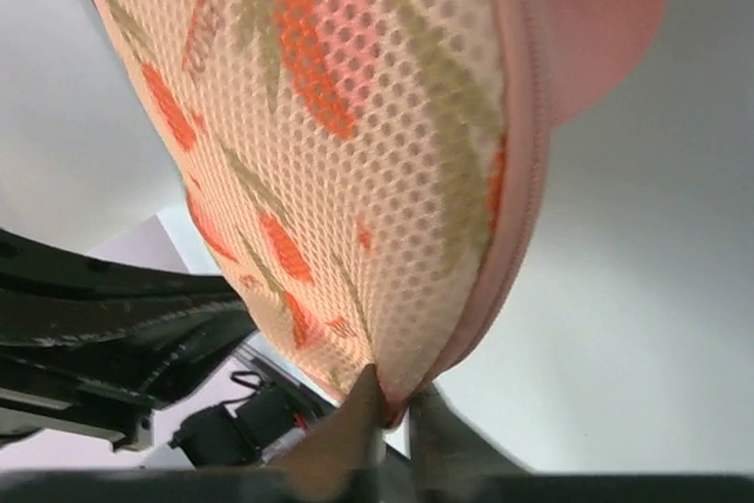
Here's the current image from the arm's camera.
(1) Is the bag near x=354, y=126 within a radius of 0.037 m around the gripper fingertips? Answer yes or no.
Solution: no
